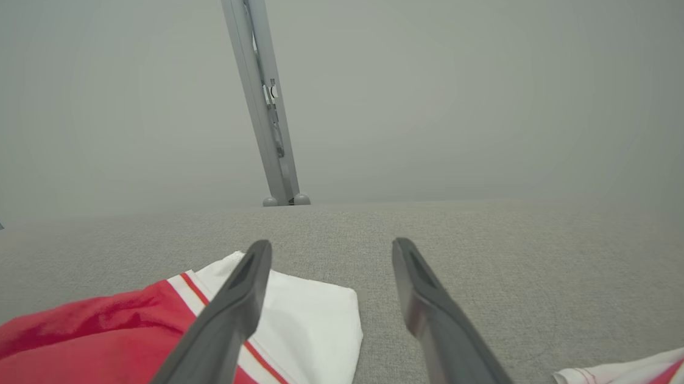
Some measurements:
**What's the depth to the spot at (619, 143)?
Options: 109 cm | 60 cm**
60 cm

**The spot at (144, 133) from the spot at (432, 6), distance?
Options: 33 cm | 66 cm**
66 cm

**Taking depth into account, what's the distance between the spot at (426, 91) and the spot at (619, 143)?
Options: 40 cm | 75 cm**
40 cm

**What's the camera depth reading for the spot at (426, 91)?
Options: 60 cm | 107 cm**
60 cm

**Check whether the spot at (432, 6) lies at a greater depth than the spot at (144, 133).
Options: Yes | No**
No

